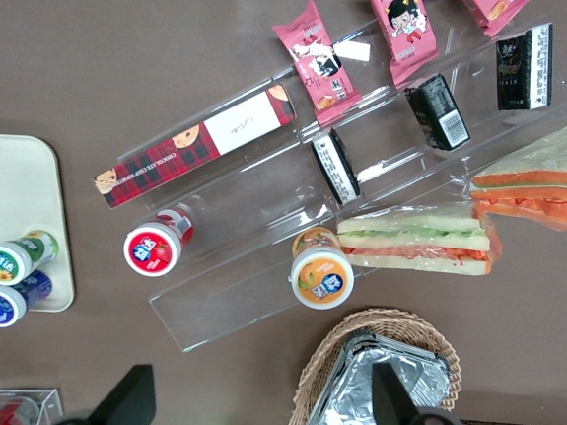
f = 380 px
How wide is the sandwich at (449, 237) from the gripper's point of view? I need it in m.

0.056 metres

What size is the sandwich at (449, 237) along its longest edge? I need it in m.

0.146 metres

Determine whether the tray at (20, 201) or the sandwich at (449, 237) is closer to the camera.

the sandwich

